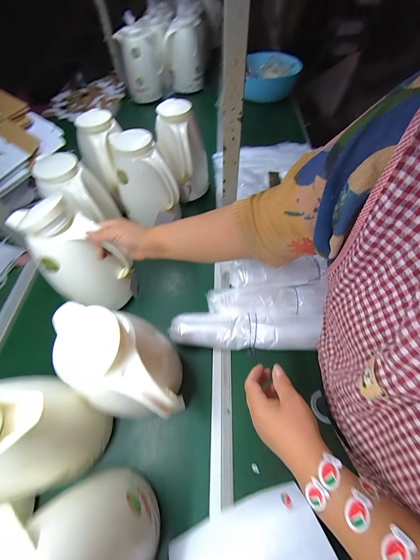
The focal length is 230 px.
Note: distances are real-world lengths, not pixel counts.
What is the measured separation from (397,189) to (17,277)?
863mm

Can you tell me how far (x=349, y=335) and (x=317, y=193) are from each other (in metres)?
0.179

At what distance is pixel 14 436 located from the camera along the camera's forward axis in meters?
0.259

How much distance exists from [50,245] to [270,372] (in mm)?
422

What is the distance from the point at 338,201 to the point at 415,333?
15.0 centimetres

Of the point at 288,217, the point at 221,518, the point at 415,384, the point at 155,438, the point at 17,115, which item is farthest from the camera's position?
the point at 17,115

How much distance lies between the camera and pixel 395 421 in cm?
23.1

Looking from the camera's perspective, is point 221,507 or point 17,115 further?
point 17,115

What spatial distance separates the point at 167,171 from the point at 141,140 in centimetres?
12.6

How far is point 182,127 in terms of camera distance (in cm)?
62.3

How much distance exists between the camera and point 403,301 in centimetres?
22.5

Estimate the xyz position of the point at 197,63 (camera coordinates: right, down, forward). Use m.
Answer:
(-0.069, -1.210, 1.310)

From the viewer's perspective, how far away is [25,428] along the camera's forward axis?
26.1cm

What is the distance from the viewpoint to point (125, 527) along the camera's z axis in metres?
0.321

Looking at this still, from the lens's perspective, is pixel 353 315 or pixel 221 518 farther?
pixel 221 518

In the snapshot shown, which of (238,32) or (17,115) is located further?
(17,115)

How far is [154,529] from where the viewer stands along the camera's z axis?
358 mm

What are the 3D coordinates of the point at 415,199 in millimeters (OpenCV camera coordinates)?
(175, -69, 199)

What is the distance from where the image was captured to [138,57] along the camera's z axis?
1.139 meters

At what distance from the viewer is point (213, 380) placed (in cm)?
51.0

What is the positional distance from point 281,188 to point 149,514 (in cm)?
52.1

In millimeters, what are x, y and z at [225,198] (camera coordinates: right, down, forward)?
(33, -176, 505)

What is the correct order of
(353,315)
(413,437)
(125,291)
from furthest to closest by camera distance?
(125,291) → (353,315) → (413,437)
